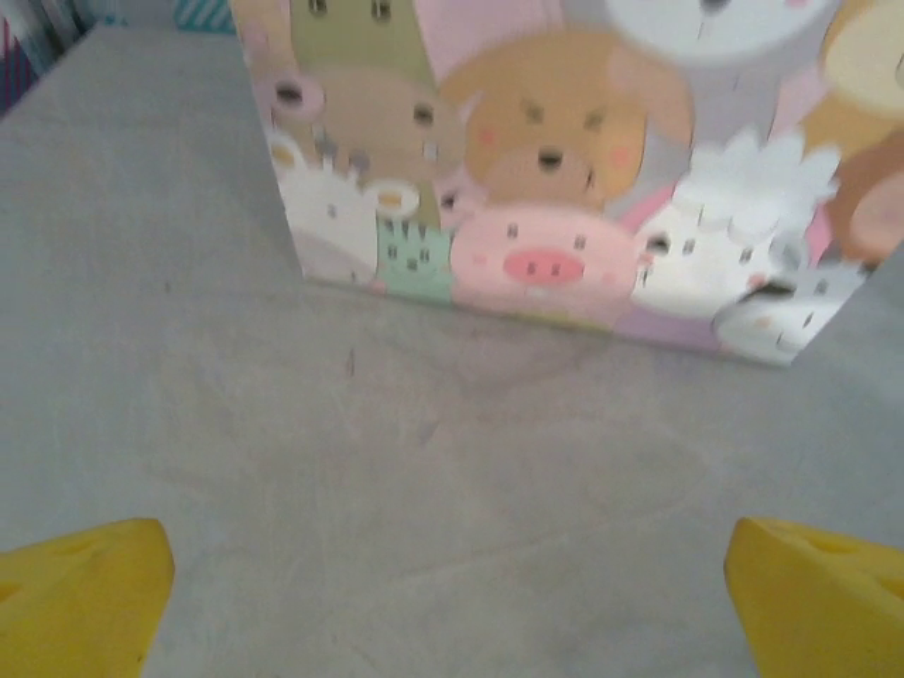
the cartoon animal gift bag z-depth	16.3 cm
